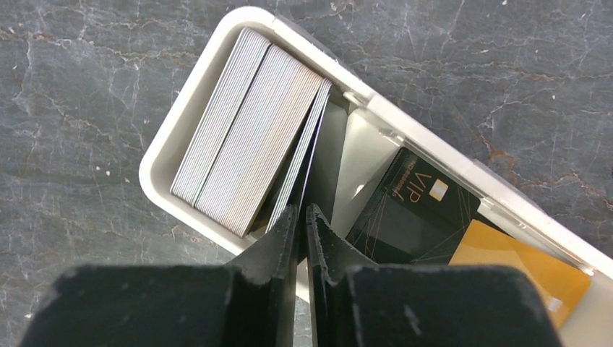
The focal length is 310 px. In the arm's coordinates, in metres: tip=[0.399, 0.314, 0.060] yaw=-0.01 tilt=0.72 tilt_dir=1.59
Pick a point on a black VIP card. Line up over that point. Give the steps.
Black VIP card: pixel (416, 217)
Going straight down, the gripper lands at: (304, 186)
Error right in the picture ~ 0.065 m
Error up in the picture ~ -0.013 m
Picture right, in the arm's axes = (cos(yaw), sin(yaw)) = (cos(-0.01), sin(-0.01)) = (1.000, -0.010)
Picture up, in the arm's axes = (-sin(yaw), cos(yaw)) = (0.010, 1.000)
Move = error right * picture right + error up * picture up = 0.065 * (1.000, -0.010) + (-0.013) * (0.010, 1.000) = (0.065, -0.014) m
Target = tip + move = (0.399, 0.314) + (0.065, -0.014) = (0.464, 0.300) m
Distance to move = sqrt(0.065**2 + (-0.014)**2) = 0.066 m
Lined up before moving (within 0.02 m)? 0.066 >= 0.02, so no
